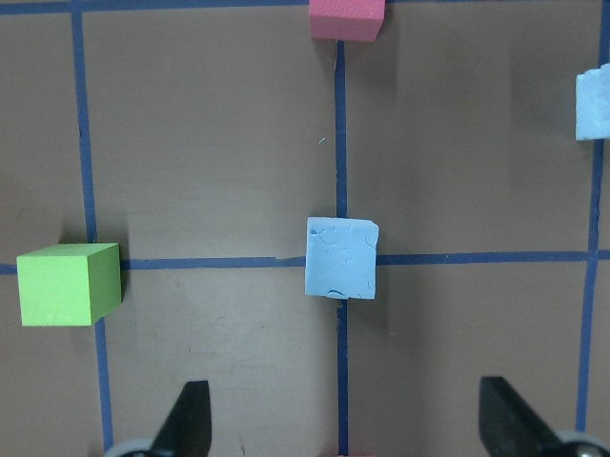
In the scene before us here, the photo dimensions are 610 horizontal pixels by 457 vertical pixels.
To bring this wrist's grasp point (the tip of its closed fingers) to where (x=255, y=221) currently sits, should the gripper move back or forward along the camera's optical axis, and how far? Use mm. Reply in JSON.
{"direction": "forward", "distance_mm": 259}

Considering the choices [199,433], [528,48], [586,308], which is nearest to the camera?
[199,433]

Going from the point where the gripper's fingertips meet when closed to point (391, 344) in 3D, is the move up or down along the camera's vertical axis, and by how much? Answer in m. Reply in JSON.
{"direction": "down", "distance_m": 0.054}

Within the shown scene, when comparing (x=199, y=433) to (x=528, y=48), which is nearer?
(x=199, y=433)

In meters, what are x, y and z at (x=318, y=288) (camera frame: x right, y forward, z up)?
(0.009, 0.365, -0.048)

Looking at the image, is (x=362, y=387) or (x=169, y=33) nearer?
(x=169, y=33)

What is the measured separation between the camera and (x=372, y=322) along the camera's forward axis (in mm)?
431

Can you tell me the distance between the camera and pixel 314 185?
41.4 centimetres

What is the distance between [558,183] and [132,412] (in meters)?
0.470

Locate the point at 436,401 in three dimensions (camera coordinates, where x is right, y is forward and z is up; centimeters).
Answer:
(12.8, 44.0, -17.1)

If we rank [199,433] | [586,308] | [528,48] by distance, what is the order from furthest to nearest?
[586,308] → [528,48] → [199,433]

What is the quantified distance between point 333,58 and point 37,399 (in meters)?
0.442

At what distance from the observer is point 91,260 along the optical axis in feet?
1.217

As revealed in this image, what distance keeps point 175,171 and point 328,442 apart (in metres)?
0.307

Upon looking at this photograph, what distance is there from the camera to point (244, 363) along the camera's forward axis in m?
0.437

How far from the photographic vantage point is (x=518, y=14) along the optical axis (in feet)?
1.295

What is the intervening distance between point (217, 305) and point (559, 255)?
0.331 metres

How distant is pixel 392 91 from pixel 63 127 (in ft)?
1.000

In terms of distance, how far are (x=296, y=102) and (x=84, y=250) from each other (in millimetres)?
231

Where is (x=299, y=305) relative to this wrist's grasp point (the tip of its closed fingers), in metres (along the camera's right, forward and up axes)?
(-0.020, 0.269, -0.015)

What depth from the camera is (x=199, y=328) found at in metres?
0.433

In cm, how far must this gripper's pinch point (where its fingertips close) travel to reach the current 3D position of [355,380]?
29.5

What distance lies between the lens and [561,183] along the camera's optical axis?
0.412m

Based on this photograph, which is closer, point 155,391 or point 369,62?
point 369,62

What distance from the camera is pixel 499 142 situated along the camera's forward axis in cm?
40.8

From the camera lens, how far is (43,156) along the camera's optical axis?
412mm

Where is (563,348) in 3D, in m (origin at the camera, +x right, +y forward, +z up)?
(0.251, 0.433, -0.117)
